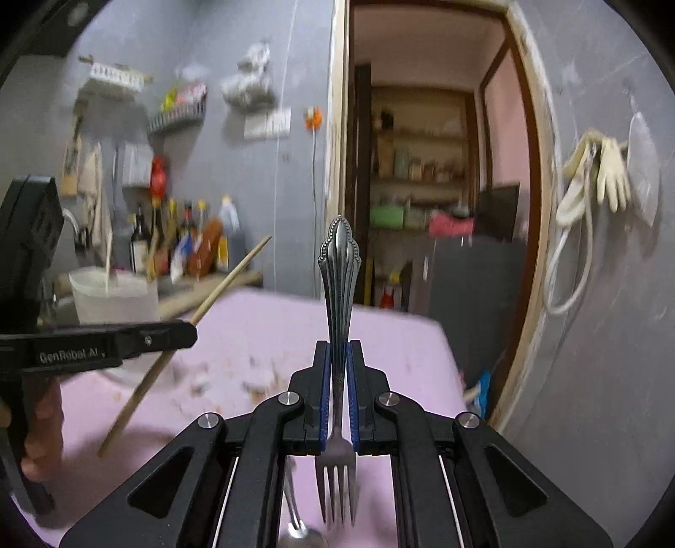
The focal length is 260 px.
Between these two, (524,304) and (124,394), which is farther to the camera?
(524,304)

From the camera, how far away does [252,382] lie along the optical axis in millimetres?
284

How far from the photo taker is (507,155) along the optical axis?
114.5 cm

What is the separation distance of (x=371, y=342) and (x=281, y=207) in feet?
1.817

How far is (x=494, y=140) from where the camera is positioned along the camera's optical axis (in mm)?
1317

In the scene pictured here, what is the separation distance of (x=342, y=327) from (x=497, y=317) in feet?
4.029

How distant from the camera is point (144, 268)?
0.731 metres

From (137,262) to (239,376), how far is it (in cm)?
73.5

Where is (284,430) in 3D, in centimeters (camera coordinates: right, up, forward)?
(-1.5, -4.4, 6.7)

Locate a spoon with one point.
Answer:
(300, 531)

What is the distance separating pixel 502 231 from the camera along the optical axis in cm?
105.8

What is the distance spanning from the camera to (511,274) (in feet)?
3.265

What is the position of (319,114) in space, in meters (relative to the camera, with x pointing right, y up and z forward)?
(-0.048, 0.512, 0.676)

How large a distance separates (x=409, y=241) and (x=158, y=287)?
1.752 metres

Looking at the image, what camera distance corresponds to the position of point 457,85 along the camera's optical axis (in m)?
1.456

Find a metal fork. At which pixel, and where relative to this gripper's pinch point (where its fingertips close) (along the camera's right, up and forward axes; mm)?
(338, 270), offset (1, 41, -29)

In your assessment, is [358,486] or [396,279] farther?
[396,279]

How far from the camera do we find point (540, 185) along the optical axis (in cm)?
61.7

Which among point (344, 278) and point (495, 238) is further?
point (495, 238)
